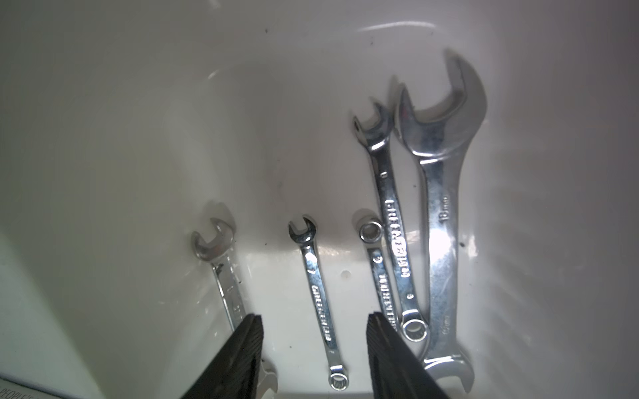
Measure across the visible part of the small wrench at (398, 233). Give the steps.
Physical size ~ 11.6 cm
Edges: (374, 126), (423, 339)
Size in pixels = sqrt((423 - 374)**2 + (339 - 126)**2) = 219 px
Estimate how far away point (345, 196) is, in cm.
10.9
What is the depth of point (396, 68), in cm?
9.0
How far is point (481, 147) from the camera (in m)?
0.094
